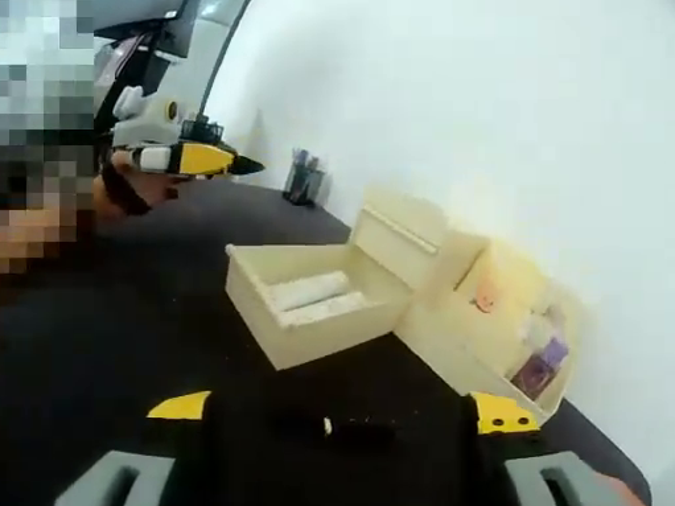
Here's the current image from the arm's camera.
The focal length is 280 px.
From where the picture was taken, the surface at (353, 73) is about 687 millimetres away.
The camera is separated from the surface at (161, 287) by 256 millimetres.
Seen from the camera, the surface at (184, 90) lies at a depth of 1827 millimetres.
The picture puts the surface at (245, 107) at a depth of 1268 millimetres.
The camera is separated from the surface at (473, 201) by 456 millimetres.
